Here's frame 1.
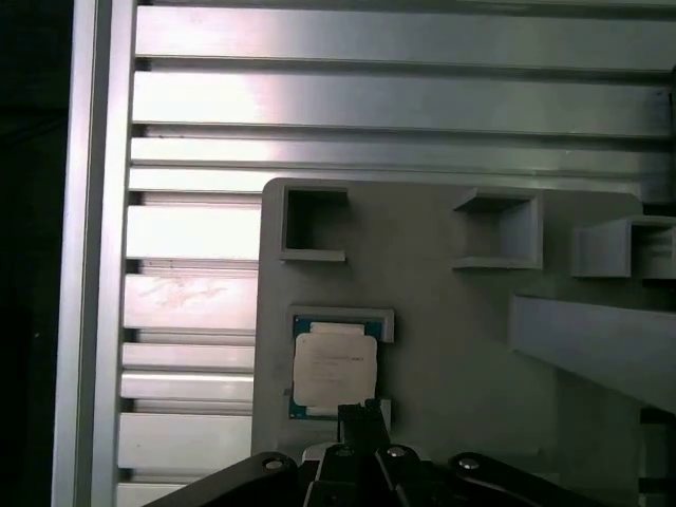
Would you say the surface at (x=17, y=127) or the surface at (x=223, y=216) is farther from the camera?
The surface at (x=17, y=127)
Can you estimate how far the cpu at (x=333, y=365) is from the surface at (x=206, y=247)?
~99 millimeters
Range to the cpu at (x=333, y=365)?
~219 millimeters
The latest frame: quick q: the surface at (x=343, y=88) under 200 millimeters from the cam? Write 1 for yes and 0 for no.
0
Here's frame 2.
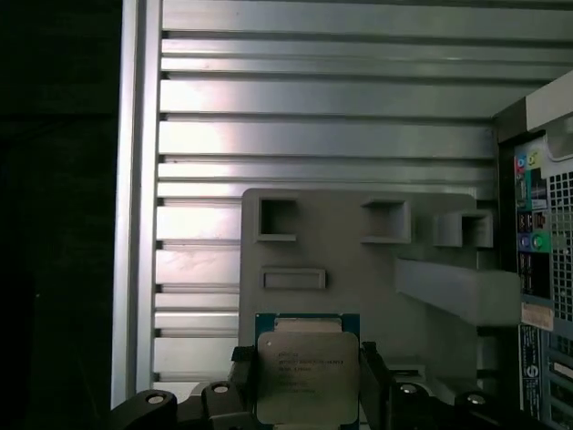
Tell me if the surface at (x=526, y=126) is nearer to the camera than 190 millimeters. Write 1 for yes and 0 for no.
0
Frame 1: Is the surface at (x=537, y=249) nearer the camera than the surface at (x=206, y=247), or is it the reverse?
The surface at (x=537, y=249)
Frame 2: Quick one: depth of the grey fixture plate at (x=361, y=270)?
~328 millimeters
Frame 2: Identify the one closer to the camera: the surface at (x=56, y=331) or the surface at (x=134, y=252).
The surface at (x=134, y=252)
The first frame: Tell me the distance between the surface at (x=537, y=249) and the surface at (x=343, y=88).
~141 millimeters
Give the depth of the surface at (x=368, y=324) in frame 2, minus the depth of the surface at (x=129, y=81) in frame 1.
80 millimeters
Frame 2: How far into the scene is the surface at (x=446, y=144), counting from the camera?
~346 millimeters
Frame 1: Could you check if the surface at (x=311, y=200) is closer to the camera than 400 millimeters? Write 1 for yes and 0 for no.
1
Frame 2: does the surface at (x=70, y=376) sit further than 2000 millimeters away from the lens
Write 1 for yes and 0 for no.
0
